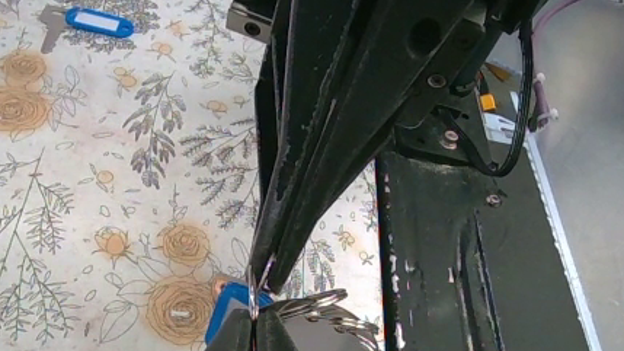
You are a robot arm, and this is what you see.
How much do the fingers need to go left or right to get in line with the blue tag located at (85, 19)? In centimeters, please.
Left: 12.4 cm

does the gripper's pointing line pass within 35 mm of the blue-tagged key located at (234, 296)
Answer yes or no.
Yes

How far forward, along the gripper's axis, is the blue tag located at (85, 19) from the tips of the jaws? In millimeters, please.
303 mm

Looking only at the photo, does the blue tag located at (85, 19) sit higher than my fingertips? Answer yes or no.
Yes

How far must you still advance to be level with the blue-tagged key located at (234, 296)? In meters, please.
0.018 m

